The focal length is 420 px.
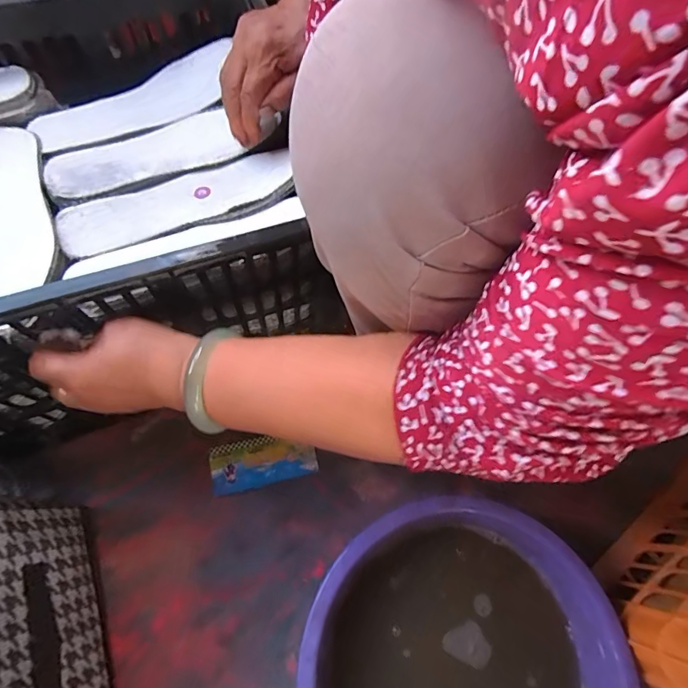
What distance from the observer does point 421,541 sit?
439 mm

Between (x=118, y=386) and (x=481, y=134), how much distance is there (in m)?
0.269

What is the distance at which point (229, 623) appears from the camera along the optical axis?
0.455 meters

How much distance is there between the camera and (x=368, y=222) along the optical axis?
17.4cm

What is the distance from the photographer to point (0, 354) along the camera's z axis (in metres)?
0.339

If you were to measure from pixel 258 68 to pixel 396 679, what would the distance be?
55.7cm

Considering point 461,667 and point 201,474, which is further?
point 201,474

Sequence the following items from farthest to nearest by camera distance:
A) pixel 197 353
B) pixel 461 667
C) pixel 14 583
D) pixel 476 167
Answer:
pixel 461 667 → pixel 14 583 → pixel 197 353 → pixel 476 167

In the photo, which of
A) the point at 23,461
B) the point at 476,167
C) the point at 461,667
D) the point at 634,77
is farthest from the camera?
the point at 23,461

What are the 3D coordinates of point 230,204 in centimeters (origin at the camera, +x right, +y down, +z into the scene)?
(-10.5, -12.9, 38.9)

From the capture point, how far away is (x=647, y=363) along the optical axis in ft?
0.441

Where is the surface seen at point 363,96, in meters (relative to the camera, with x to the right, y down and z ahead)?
(0.007, -0.090, 0.152)

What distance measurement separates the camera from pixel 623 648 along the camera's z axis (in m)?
0.377

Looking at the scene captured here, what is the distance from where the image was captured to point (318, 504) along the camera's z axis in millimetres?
505

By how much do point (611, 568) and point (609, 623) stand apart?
120 mm

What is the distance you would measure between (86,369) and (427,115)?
26.6cm

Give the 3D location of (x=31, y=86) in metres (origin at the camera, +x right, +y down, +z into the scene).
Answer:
(-0.315, -0.259, 0.424)

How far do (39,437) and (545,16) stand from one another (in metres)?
0.601

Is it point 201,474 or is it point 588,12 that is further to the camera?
point 201,474

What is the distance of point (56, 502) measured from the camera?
48.3cm

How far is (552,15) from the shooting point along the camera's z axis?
4.12 inches

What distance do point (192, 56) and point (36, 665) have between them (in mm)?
592

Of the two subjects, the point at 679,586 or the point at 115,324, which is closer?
the point at 115,324
